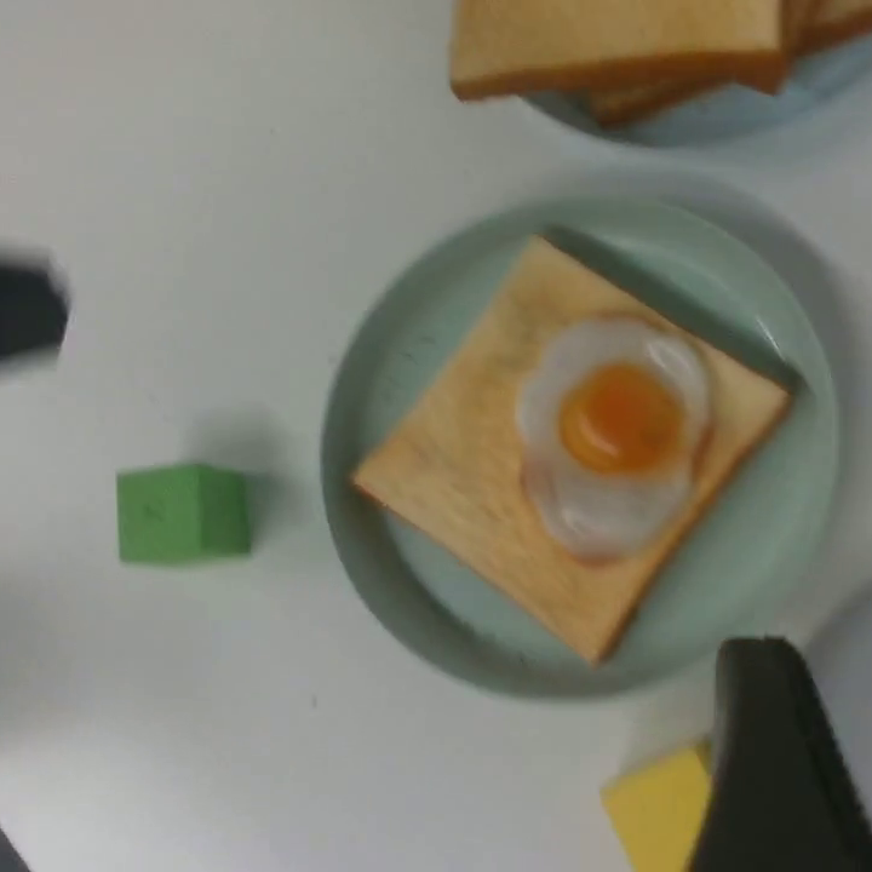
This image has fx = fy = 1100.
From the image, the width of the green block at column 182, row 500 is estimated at 0.047 m.
